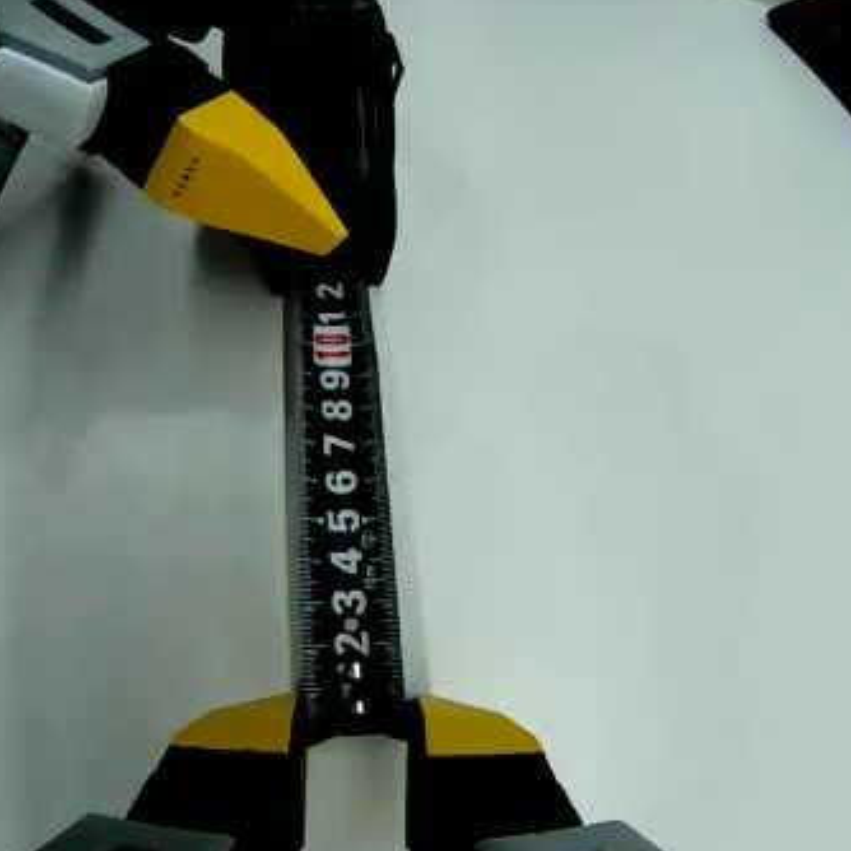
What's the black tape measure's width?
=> about 21 mm
